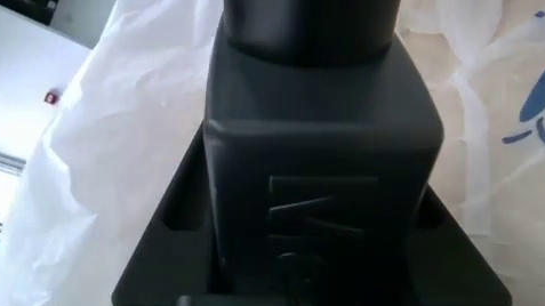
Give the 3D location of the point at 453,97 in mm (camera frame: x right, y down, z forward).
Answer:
(80, -25, 168)

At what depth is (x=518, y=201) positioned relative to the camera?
13.2 cm

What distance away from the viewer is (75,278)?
0.120 m

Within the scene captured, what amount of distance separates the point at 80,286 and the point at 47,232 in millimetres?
20

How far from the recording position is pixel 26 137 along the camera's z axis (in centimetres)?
301.0

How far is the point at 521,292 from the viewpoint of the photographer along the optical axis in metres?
0.124

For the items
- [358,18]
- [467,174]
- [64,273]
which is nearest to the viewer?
[358,18]

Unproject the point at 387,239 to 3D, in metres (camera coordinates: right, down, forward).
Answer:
(0.021, 0.016, 0.070)

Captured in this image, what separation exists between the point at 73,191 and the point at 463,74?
6.38 inches

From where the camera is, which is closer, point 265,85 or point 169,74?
point 265,85

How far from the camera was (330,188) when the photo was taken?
0.061 metres

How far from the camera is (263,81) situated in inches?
2.44

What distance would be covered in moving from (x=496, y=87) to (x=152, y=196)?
141 mm

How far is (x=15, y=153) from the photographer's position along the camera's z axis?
2.988m

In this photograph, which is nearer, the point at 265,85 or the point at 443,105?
the point at 265,85

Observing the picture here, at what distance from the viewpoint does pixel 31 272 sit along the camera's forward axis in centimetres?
11.2

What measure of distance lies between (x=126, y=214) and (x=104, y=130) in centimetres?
3.0

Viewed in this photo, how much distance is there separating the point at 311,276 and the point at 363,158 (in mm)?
32

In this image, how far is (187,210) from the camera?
8.6cm

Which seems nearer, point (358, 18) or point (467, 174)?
point (358, 18)

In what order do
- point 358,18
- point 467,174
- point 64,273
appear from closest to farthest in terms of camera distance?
1. point 358,18
2. point 64,273
3. point 467,174

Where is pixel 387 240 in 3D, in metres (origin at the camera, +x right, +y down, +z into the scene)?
(0.021, 0.016, 0.071)

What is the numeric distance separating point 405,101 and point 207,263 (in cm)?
4.7
